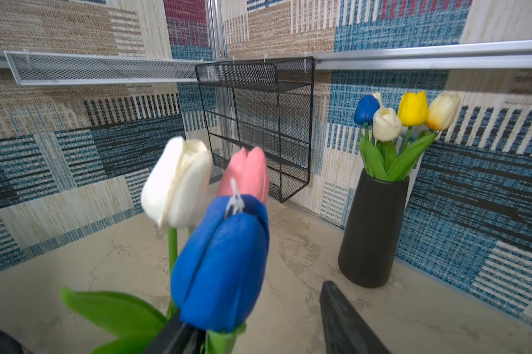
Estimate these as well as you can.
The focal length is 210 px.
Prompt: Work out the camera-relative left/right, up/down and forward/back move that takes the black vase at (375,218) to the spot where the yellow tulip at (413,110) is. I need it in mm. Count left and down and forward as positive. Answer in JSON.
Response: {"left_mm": -13, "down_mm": -147, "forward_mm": -70}

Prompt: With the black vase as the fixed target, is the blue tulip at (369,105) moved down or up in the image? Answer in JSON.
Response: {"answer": "down"}

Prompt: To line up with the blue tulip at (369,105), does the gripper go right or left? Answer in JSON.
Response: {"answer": "right"}

